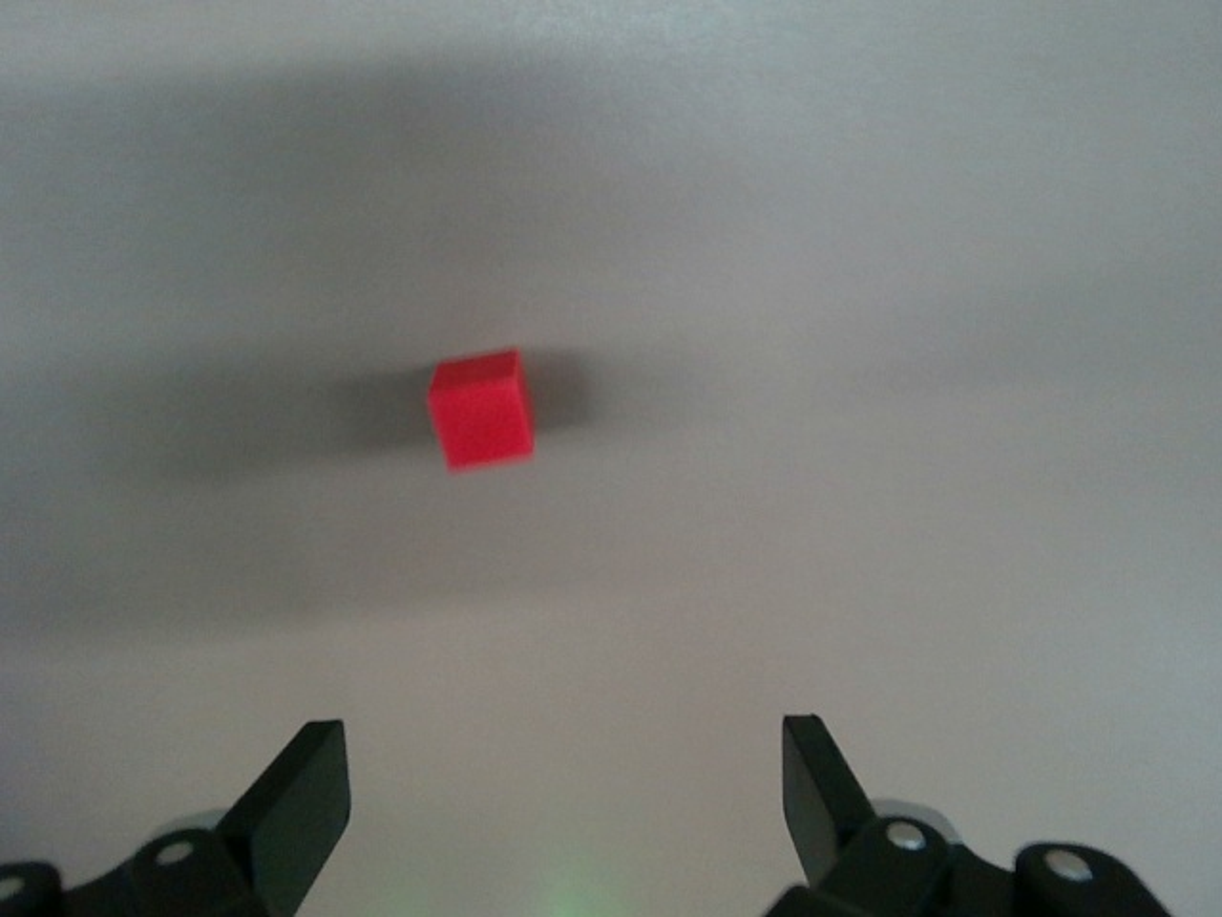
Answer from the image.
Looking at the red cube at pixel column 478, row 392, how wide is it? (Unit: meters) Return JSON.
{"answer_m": 0.038}
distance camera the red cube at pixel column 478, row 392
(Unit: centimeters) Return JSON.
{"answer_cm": 28.3}
